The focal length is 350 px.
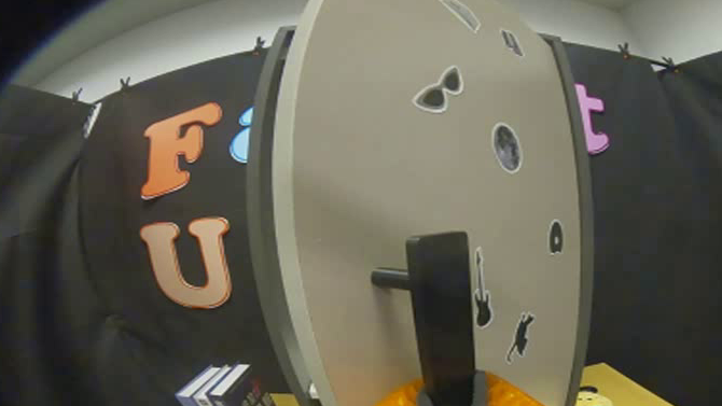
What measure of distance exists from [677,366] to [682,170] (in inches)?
27.27

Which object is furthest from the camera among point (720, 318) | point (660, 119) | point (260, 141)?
point (660, 119)

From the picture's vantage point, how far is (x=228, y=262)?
0.834 m

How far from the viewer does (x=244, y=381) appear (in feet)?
1.812

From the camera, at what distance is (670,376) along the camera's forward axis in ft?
1.969

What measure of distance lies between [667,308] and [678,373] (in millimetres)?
256

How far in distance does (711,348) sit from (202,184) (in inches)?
58.70

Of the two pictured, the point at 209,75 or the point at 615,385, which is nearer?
the point at 615,385

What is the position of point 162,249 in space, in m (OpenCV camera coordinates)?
(-0.555, 0.111, 0.855)

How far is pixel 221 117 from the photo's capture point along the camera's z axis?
0.915 m

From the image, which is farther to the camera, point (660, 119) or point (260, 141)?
point (660, 119)

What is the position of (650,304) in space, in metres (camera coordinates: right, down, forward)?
(0.767, 0.293, 0.677)

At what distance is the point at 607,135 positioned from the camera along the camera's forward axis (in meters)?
0.780

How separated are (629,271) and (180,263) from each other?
3.914 ft

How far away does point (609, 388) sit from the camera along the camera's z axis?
588mm

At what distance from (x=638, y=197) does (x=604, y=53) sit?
1.835ft

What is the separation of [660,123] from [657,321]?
0.696 m

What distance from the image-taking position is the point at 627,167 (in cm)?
76.1

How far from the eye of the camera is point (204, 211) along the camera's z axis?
862 millimetres

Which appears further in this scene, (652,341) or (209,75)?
(209,75)

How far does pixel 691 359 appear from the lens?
58.1 cm

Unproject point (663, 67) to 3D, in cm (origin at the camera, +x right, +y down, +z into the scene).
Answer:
(96.4, -62.2, 81.2)

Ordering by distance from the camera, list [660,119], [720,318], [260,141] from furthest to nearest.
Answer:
[660,119]
[720,318]
[260,141]
